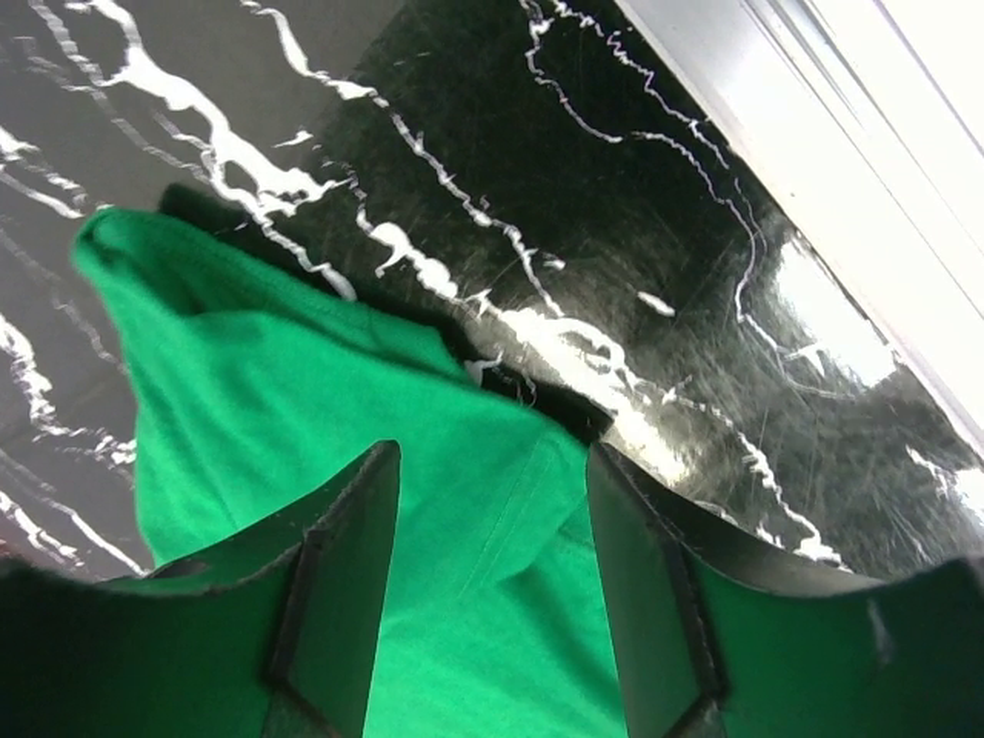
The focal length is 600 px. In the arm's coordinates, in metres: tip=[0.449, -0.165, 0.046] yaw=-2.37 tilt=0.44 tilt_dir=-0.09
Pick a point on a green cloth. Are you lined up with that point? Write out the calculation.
Green cloth: at (268, 380)
Spot straight below the gripper: (529, 378)
Offset right in the picture ≈ -0.080 m
Offset up in the picture ≈ -0.005 m
Picture right, in the arm's axes = (cos(yaw), sin(yaw)) = (cos(-2.37), sin(-2.37)) = (-0.717, -0.697)
Picture up, in the arm's axes = (-sin(yaw), cos(yaw)) = (0.697, -0.717)
Move = offset right × picture right + offset up × picture up = -0.080 × (-0.717, -0.697) + (-0.005) × (0.697, -0.717) = (0.054, 0.059) m
Goal = tip + move = (0.449, -0.165) + (0.054, 0.059) = (0.503, -0.106) m
Distance to move = √(0.054² + 0.059²) = 0.080 m
Lined up (within 0.02 m)? 0.080 ≥ 0.02, so no
